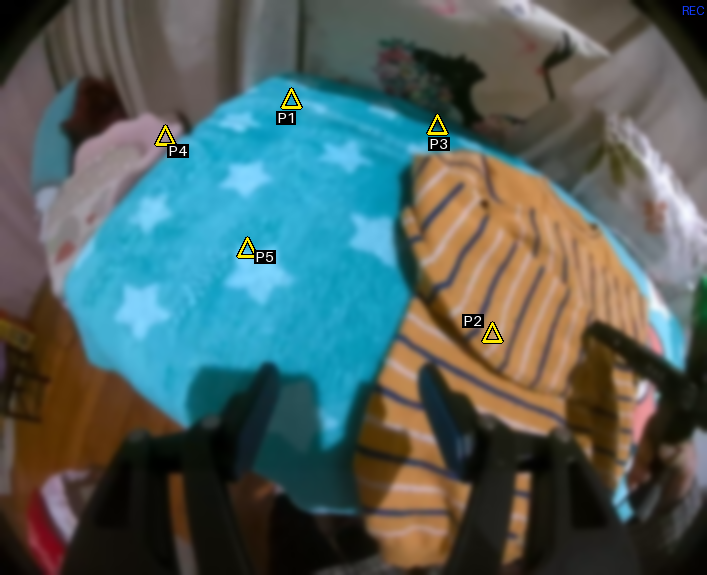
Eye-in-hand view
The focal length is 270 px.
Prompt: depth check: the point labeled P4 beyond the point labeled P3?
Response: Yes

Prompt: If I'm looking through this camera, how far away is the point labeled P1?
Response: About 30cm.

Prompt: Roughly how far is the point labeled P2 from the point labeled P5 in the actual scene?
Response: Looks like 21cm.

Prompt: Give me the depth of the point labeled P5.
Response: Its depth is about 22cm.

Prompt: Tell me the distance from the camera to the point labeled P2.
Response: Maybe 19cm.

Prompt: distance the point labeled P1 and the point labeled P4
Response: About 51cm apart.

